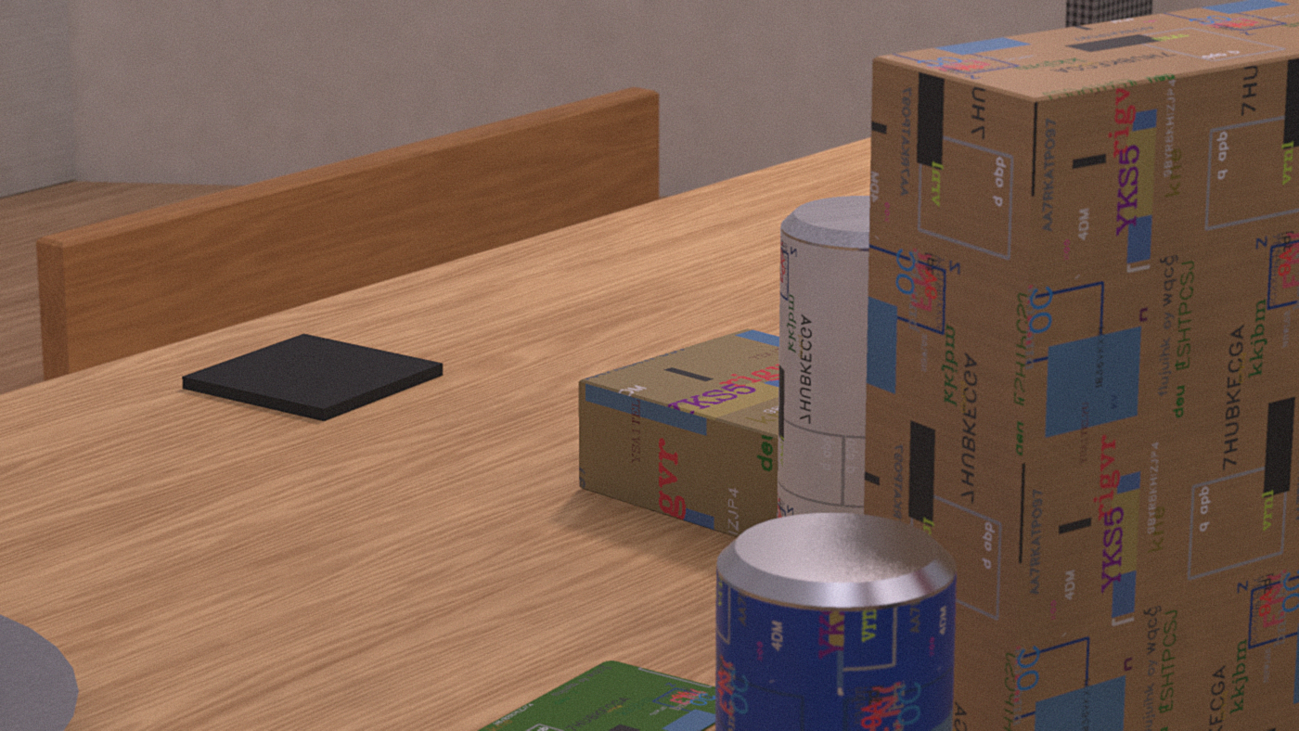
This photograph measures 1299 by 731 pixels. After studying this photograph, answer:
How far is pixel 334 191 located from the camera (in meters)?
3.266

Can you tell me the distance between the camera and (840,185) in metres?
1.605

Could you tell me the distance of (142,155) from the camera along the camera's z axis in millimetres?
4434

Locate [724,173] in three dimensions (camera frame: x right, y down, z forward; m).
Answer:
(0.098, -0.253, 4.356)

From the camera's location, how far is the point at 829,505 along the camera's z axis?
101.6cm

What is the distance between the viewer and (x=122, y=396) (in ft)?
4.202

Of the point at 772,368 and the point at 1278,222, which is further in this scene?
the point at 772,368

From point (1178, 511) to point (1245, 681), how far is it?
6.0 centimetres

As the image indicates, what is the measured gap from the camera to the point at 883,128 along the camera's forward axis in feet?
2.715

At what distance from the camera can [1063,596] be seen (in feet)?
2.708

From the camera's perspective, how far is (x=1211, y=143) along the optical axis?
81.7cm

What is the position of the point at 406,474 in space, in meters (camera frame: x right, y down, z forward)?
(-0.088, 0.039, 1.191)

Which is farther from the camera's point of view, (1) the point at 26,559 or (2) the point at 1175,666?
(1) the point at 26,559

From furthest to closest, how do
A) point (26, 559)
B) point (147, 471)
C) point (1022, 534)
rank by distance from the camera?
1. point (147, 471)
2. point (26, 559)
3. point (1022, 534)

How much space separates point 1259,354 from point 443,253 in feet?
8.499

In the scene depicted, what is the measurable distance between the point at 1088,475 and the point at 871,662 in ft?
0.431

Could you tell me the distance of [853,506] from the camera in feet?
3.325

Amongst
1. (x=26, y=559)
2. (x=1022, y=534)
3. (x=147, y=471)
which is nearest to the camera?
(x=1022, y=534)

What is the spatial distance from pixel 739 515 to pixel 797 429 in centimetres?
11.1

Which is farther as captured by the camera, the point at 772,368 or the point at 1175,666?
the point at 772,368

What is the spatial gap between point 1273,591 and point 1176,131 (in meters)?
0.137

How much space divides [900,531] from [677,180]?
363.7 centimetres

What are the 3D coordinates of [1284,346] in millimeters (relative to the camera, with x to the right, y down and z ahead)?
(164, -5, 851)
